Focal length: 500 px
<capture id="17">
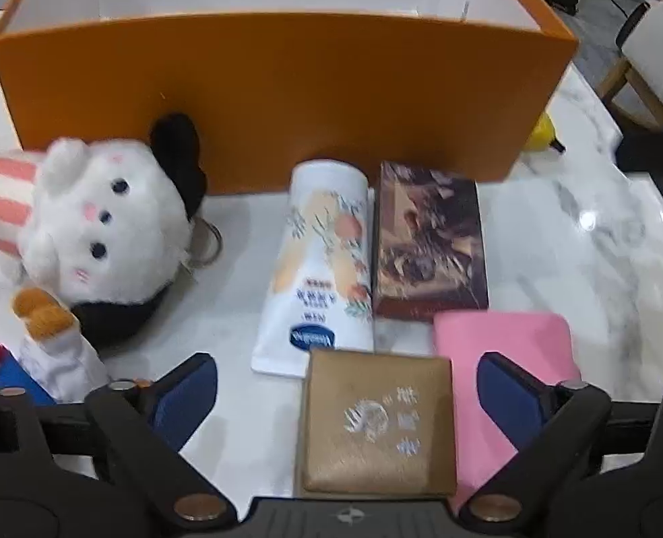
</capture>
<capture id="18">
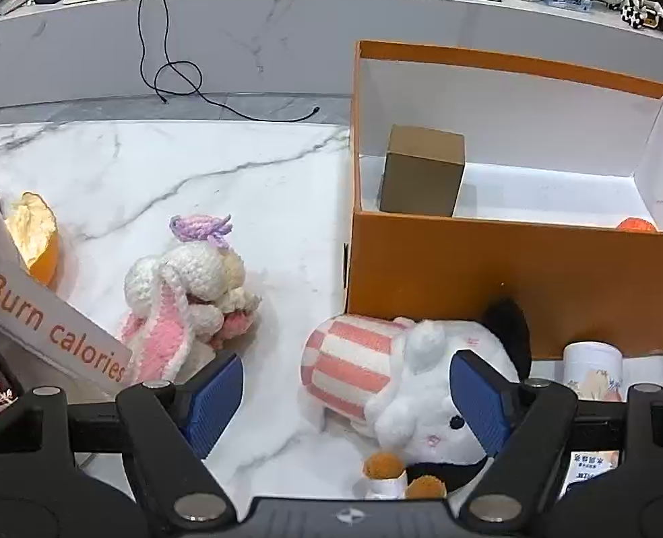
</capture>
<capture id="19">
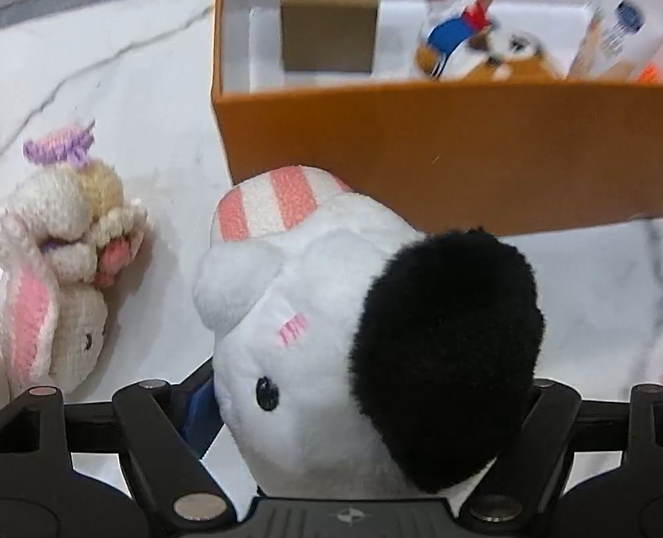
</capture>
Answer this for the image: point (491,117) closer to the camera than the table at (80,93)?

yes

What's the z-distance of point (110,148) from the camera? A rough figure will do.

0.27 metres

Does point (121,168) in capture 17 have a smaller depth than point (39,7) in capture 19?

yes

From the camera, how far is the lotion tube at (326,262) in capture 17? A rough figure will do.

0.25 metres

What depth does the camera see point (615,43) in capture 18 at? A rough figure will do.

1.10 metres

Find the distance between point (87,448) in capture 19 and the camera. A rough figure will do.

0.09 metres

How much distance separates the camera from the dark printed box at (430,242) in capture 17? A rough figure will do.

0.25 metres

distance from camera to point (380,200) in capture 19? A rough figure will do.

0.20 metres

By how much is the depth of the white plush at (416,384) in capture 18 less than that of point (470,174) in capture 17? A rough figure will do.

0.09 metres

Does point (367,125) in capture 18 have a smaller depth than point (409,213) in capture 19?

no

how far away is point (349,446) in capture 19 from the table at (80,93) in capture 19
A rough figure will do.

0.30 metres

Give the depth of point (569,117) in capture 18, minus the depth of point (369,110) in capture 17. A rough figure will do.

0.12 metres

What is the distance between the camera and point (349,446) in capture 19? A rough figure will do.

0.09 metres

